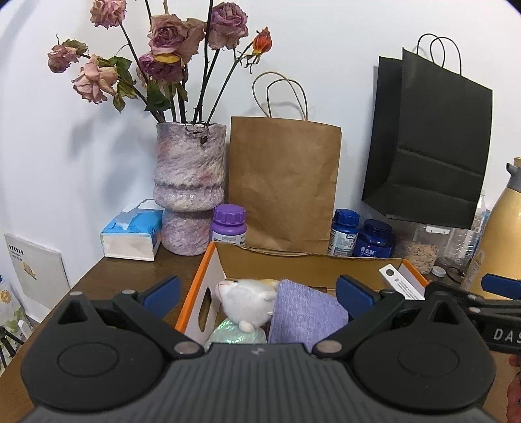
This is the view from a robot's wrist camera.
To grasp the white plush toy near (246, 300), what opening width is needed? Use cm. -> 5.4 cm
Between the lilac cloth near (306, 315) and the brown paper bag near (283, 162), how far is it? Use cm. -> 26.0 cm
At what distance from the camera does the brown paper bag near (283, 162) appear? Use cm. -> 41.0 cm
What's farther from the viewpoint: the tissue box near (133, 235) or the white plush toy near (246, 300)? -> the tissue box
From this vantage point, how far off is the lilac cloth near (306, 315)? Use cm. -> 24.2 cm
